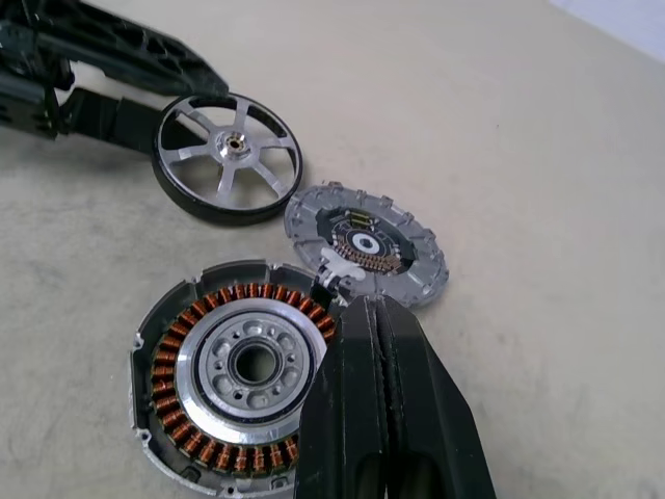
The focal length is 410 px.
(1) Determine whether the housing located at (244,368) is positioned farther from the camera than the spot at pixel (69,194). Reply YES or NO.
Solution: NO
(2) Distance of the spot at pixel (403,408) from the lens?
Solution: Roughly 6.3 cm from the viewpoint.
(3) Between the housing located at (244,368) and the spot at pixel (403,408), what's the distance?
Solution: About 9.2 cm.
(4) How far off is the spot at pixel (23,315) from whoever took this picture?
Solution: Around 14.8 cm.
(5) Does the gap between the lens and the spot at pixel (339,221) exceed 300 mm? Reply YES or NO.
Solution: NO
